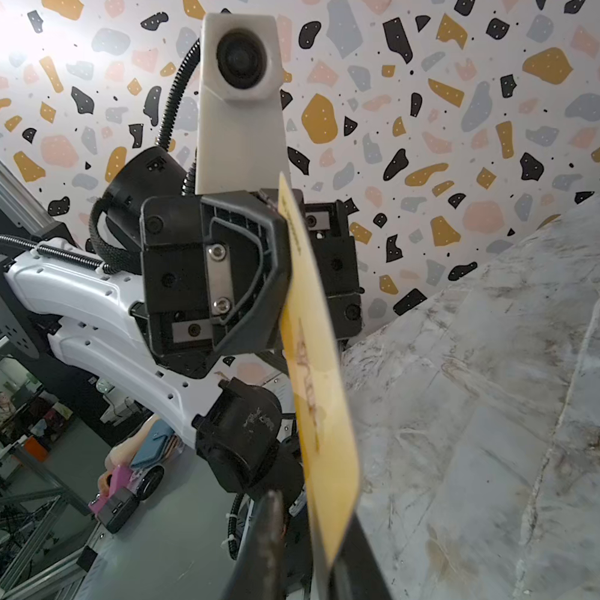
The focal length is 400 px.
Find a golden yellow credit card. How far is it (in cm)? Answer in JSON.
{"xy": [331, 462], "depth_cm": 8.3}
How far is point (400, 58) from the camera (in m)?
0.582
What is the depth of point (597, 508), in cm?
27.3
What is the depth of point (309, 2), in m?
0.573
